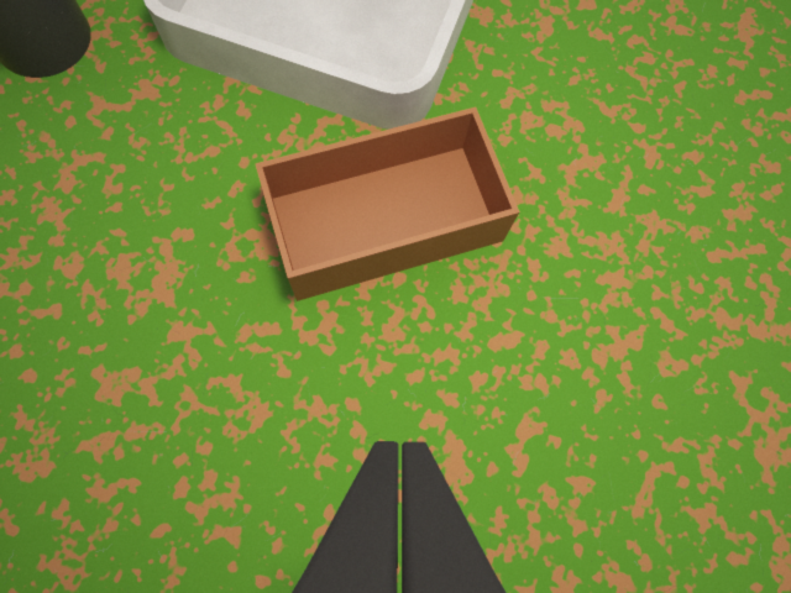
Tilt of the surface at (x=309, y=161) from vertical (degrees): 1 degree
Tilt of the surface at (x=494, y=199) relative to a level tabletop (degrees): 90 degrees
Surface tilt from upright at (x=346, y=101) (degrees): 0 degrees
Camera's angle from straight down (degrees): 18 degrees
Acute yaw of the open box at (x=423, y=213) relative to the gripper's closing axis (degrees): 18 degrees
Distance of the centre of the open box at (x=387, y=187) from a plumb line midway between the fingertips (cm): 13.6 centimeters
